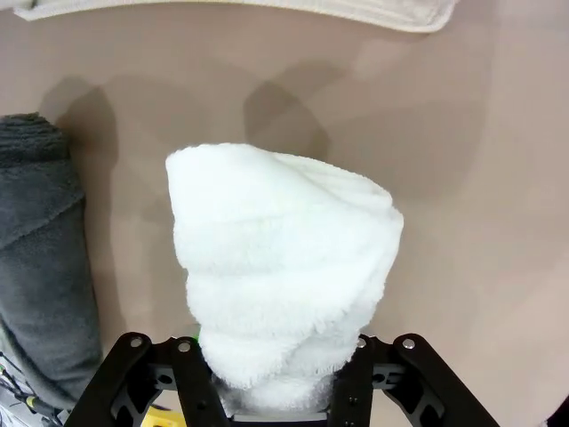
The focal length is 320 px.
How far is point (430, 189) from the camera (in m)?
0.159
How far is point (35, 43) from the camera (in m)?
0.146
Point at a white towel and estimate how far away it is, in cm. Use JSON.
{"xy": [287, 239], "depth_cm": 8.4}
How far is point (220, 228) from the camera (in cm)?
8.5
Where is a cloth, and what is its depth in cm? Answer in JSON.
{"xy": [48, 310], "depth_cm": 15.0}
